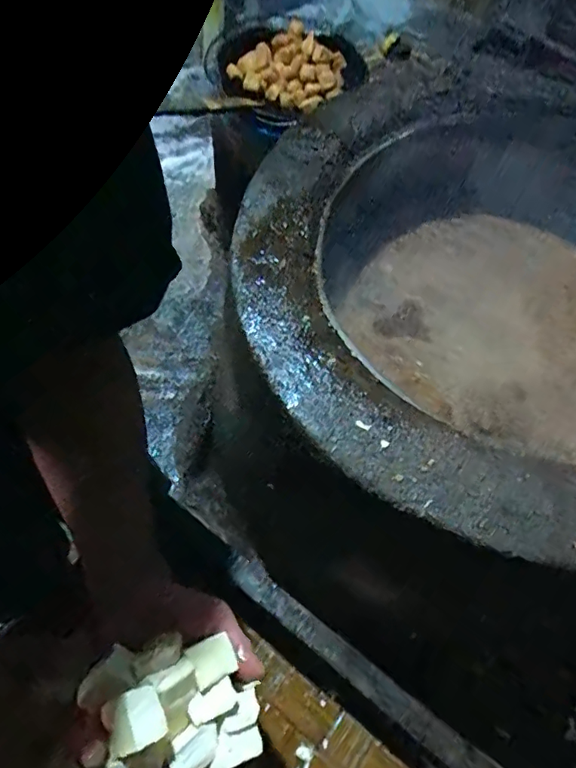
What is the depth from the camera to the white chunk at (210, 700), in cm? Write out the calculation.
Opposite edges: (189, 717), (235, 689)
True size across the view ≈ 3.9 cm
Size in the image = √((235 − 189)² + (717 − 689)²) = 54 px
Focal length ≈ 500 px
Distance = focal length × true size ÷ size in the image = 500 × 3.9 ÷ 54 = 36.1 cm
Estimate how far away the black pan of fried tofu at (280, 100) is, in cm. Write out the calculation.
Opposite edges: (227, 97), (335, 33)
True size across the view ≈ 28.6 cm
Size in the image = √((335 − 227)² + (97 − 33)²) = 126 px
Distance = focal length × true size ÷ size in the image = 500 × 28.6 ÷ 126 = 113.5 cm
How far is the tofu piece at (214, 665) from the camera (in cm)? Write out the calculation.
Opposite edges: (194, 671), (235, 651)
True size across the view ≈ 3.4 cm
Size in the image = √((235 − 194)² + (671 − 651)²) = 46 px
Distance = focal length × true size ÷ size in the image = 500 × 3.4 ÷ 46 = 37.0 cm
